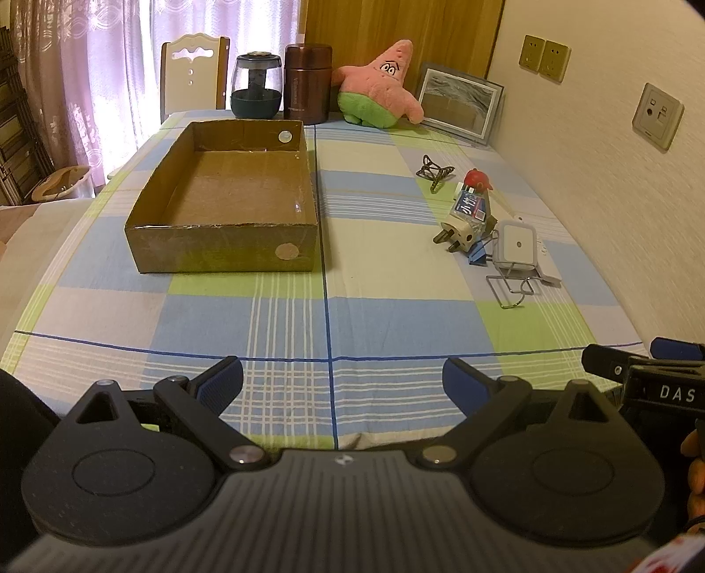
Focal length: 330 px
> the depth at point column 286, row 161 (centimetres)? Use a full sentence.
Judging by eye, point column 286, row 161 is 55.3 cm from the camera.
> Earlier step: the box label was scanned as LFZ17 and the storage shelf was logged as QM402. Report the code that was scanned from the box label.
The box label was scanned as LFZ17.
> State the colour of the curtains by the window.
Light purple
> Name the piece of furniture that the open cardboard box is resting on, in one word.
Table
> Find the depth of point column 235, row 504. Report lengths in centimetres. Tell me briefly.
The depth of point column 235, row 504 is 4.5 cm.
> Nearer to camera: point column 246, row 120, or the curtains at column 110, row 66? Use a full sentence.
In the comparison between point column 246, row 120 and the curtains at column 110, row 66, the closer to the camera is point column 246, row 120.
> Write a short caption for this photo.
Robot grippers facing a cluttered dining table
